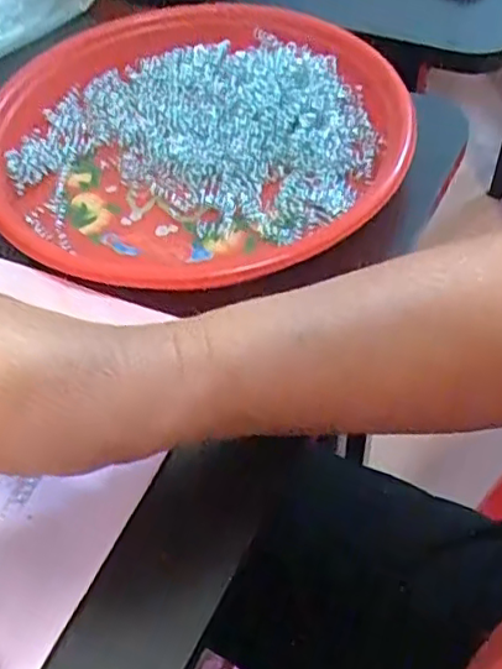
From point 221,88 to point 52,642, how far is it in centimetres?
31.6

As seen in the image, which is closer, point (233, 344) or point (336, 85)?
point (233, 344)

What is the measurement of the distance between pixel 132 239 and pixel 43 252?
53 mm

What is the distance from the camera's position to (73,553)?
0.918 feet

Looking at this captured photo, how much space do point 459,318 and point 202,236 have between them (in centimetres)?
15.2

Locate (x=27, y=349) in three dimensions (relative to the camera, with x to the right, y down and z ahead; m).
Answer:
(-0.066, 0.004, 0.210)

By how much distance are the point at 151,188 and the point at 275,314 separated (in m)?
0.17

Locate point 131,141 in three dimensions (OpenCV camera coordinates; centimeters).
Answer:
(-7.0, -11.2, 42.3)

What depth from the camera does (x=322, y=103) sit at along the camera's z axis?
16.23 inches

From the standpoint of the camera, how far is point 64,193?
1.336 ft

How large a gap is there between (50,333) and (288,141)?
0.23 m

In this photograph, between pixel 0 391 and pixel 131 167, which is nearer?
pixel 0 391

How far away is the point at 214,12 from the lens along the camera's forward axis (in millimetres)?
476

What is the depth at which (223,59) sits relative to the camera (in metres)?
0.45

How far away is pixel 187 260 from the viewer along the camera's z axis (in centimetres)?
37.2

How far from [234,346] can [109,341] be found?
0.138ft

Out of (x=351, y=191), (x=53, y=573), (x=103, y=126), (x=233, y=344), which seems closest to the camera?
(x=233, y=344)

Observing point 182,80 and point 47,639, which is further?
point 182,80

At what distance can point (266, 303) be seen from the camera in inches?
10.46

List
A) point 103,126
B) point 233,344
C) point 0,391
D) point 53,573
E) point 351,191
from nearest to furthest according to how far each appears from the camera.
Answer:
1. point 0,391
2. point 233,344
3. point 53,573
4. point 351,191
5. point 103,126

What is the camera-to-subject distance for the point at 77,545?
28.2 cm

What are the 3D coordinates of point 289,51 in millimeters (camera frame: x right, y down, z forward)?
(23, -170, 441)

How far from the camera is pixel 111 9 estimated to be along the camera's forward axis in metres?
0.55
